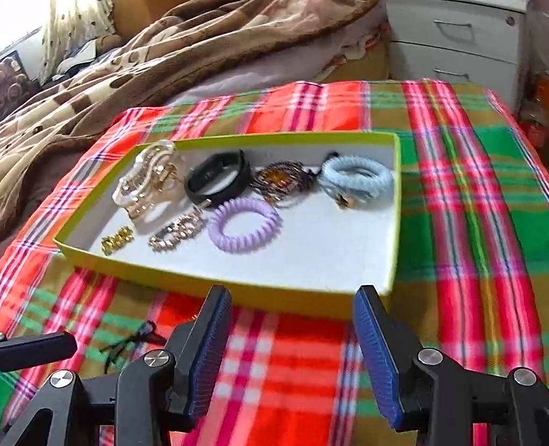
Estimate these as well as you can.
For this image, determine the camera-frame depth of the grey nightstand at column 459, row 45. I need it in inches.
Roughly 25.8 inches.
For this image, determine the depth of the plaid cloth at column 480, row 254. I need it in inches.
Roughly 7.4 inches.
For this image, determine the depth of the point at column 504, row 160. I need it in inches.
Roughly 9.3 inches.
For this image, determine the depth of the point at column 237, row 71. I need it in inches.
Roughly 24.6 inches.
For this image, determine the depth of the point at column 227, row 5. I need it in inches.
Roughly 46.4 inches.
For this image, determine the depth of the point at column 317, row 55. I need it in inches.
Roughly 27.7 inches.
